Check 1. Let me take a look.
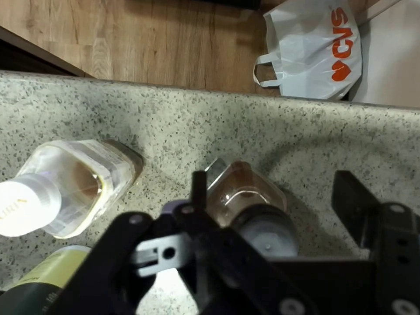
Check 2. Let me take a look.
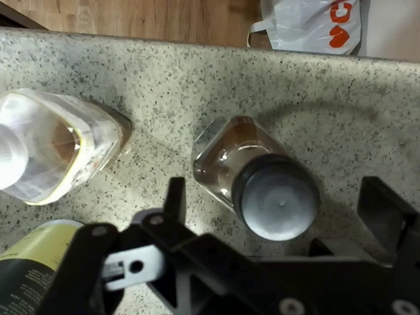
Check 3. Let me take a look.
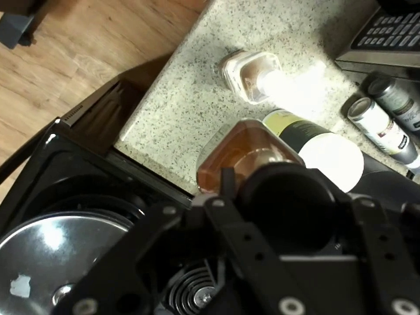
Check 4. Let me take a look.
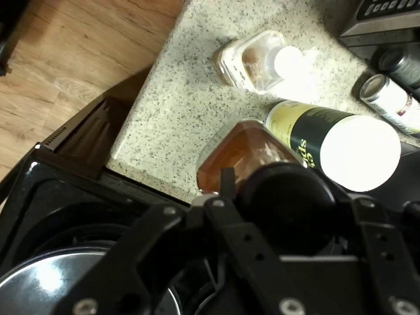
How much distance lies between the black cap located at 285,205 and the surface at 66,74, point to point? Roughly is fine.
128 cm

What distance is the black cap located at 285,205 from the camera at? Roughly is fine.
14 cm

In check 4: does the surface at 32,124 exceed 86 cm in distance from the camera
yes

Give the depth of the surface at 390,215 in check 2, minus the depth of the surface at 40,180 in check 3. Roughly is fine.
-39 cm

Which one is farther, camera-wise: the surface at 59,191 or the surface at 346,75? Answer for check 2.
the surface at 346,75

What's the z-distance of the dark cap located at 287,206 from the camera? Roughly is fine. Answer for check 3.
14 cm

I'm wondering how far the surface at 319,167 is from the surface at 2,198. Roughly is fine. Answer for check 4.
48 cm

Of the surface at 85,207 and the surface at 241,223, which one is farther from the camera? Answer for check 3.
the surface at 85,207

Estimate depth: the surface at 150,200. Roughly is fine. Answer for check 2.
36 cm

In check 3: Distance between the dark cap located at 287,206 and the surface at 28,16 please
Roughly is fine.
130 cm

